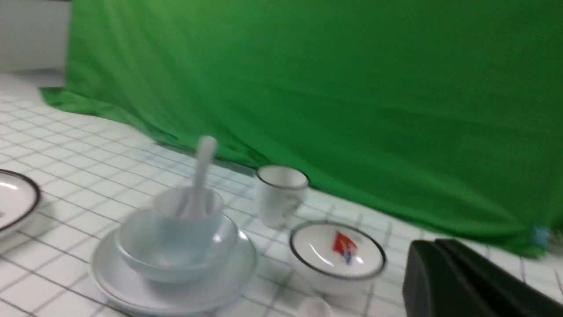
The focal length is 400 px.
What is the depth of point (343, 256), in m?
0.508
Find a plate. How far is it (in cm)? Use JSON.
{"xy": [149, 297], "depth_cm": 39.6}
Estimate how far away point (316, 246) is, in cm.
50.3
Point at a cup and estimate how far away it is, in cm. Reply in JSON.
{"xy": [282, 182], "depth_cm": 57.8}
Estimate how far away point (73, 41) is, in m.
0.862
